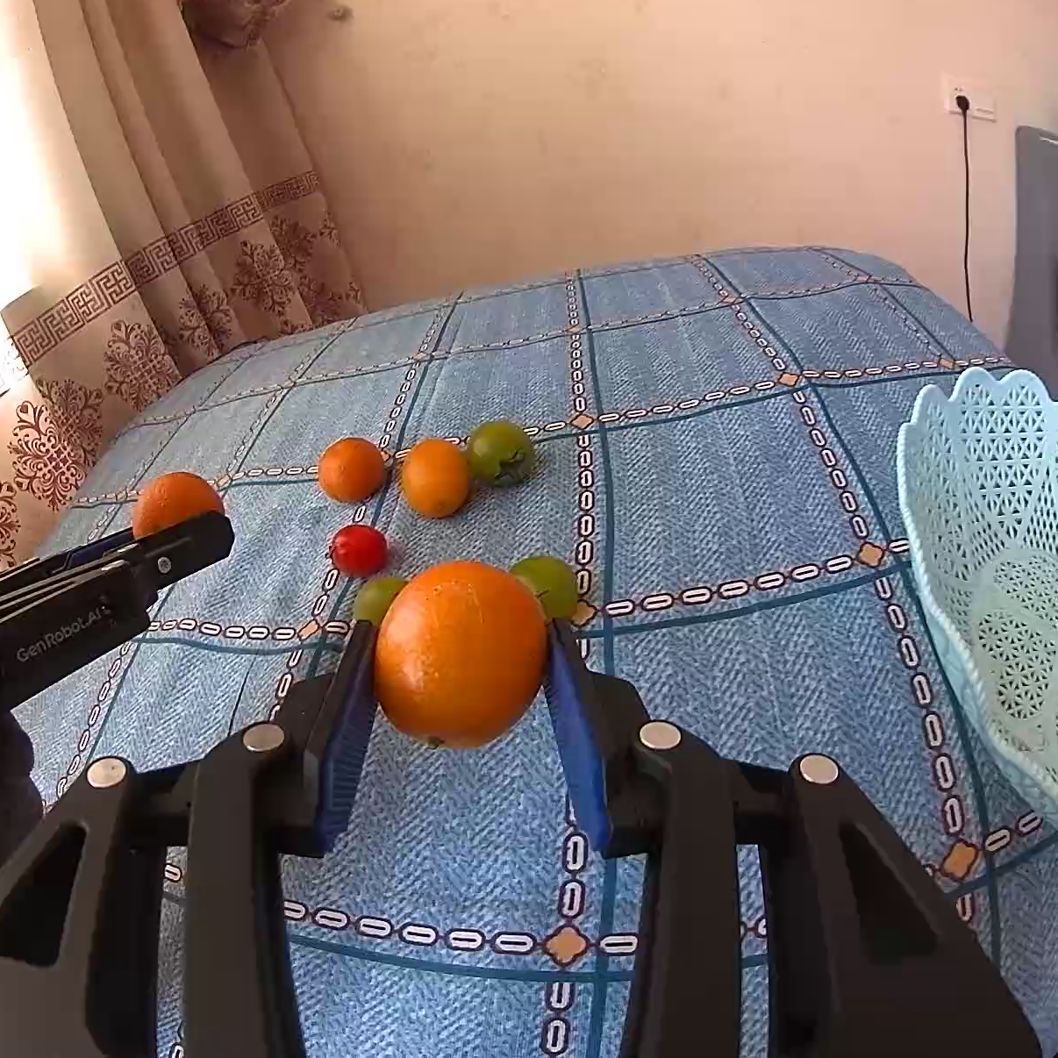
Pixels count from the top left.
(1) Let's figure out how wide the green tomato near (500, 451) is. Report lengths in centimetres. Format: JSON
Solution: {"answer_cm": 3.5}
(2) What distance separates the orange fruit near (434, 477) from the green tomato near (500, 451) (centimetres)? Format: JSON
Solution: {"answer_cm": 3.5}
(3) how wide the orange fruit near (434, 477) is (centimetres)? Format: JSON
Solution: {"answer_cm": 3.7}
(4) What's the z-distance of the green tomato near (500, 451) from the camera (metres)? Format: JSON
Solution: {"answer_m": 0.265}
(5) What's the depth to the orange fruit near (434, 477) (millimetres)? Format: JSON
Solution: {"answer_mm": 265}
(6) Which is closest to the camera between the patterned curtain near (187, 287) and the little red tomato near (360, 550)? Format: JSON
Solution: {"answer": "little red tomato"}
